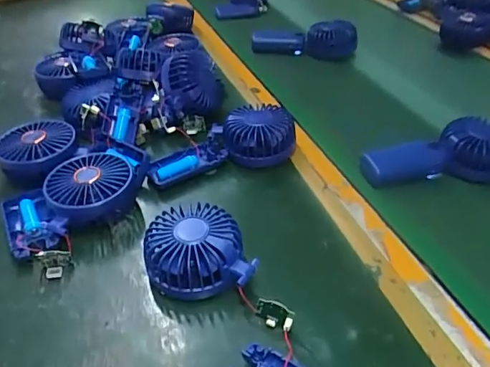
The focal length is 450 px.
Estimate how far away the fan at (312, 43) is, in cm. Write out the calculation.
Edges: (251, 39), (357, 39)
Real size: about 18.6 cm
Apparent size = 357 - 251 = 106 px
Depth = focal length * real size / apparent size = 450 * 18.6 / 106 = 79.0 cm
